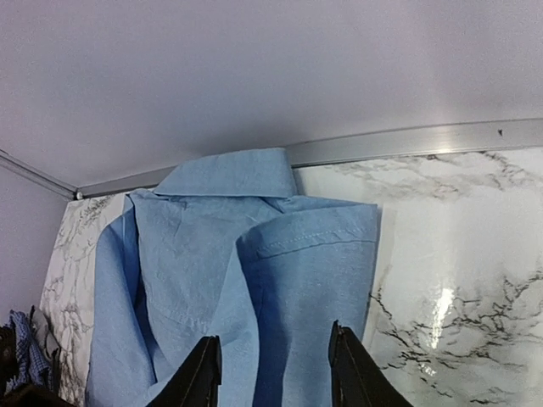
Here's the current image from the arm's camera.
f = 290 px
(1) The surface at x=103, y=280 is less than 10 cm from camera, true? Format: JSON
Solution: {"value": false}
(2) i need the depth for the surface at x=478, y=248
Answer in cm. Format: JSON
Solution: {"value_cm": 11.5}
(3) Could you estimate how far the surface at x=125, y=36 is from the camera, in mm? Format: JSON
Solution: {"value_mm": 146}
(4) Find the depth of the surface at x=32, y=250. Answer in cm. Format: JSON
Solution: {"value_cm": 54.8}
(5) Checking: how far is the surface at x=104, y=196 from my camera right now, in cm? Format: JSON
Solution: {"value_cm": 42.7}
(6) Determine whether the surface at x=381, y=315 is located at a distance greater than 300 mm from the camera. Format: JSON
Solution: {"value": false}
